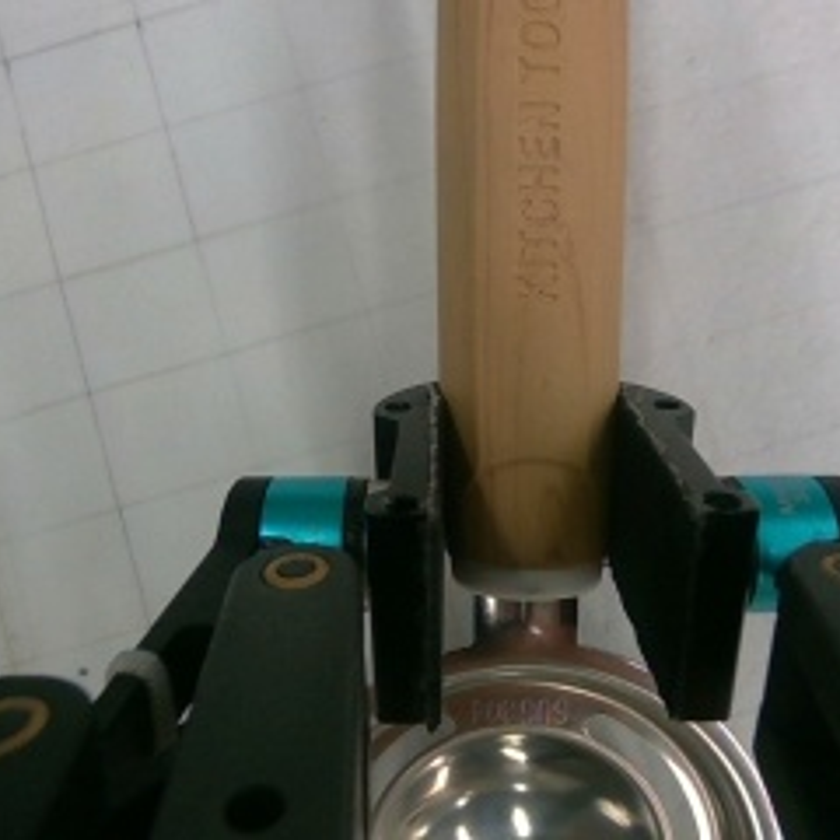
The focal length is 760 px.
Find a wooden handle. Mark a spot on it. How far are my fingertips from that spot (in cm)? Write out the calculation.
Where the fingertips would meet: at (507, 463), depth ~ 11.2 cm
Wooden handle: at (533, 54), depth ~ 8.6 cm
Forward = object depth - fingertip depth = 8.6 - 11.2 = -2.6 cm
Right of the fingertips ~ 0.1 cm
Down from the fingertips ~ -4.8 cm
Distance = sqrt(forward**2 + right**2 + down**2) = sqrt((-2.6)**2 + 0.1**2 + (-4.8)**2) = 5.5 cm
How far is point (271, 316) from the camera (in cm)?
12.5
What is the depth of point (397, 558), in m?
0.07
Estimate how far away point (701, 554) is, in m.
0.07
